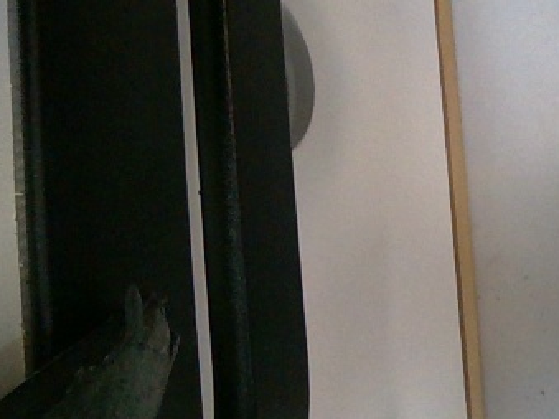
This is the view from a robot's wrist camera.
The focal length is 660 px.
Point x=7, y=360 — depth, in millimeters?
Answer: 102 mm
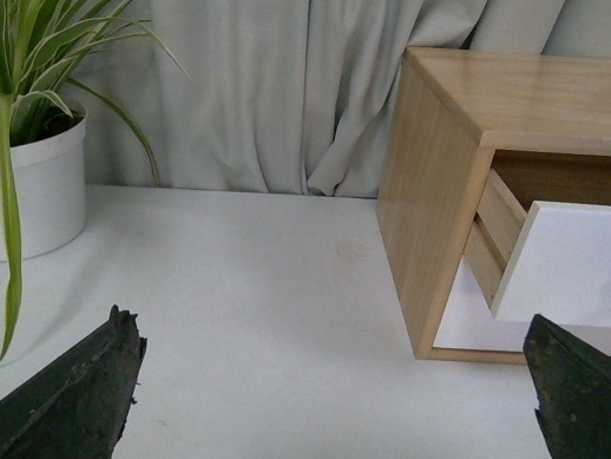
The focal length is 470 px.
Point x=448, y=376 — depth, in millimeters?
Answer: 412 mm
